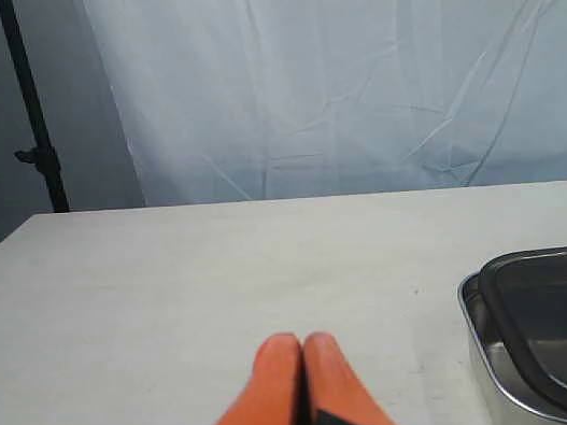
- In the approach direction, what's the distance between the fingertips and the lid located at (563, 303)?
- 0.26 metres ahead.
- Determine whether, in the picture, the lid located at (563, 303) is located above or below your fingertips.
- The lid located at (563, 303) appears above the fingertips in the picture.
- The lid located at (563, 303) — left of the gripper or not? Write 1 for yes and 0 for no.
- 0
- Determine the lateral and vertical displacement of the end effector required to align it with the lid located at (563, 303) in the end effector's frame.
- You'd move 0.20 metres to the right and 0.12 metres down.
